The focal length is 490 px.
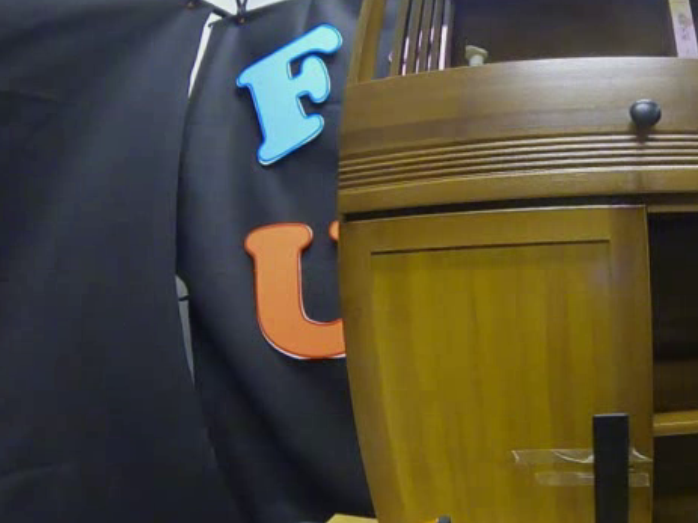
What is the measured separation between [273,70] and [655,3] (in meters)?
0.783

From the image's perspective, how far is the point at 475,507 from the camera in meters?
0.370

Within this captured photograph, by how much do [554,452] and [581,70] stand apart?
37.3 centimetres

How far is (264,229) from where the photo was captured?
991 mm

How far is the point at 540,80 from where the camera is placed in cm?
36.5

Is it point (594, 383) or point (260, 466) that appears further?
point (260, 466)

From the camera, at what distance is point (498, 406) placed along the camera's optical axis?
14.24 inches

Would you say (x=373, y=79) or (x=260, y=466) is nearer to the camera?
(x=373, y=79)

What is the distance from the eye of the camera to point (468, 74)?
15.49 inches

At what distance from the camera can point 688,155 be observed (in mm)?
304

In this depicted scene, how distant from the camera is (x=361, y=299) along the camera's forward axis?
414mm

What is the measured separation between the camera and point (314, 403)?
0.941 m

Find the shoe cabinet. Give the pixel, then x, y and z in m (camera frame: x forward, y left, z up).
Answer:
(627,263), at (0.322, -0.210, 0.002)

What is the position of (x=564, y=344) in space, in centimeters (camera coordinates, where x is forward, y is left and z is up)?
(34.0, -16.5, -7.3)

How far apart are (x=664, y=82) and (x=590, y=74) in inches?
2.52

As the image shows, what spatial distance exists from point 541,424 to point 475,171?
0.794ft

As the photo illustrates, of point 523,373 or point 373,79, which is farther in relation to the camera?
point 373,79

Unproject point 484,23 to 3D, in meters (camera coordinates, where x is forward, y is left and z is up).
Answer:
(0.749, -0.184, 0.483)
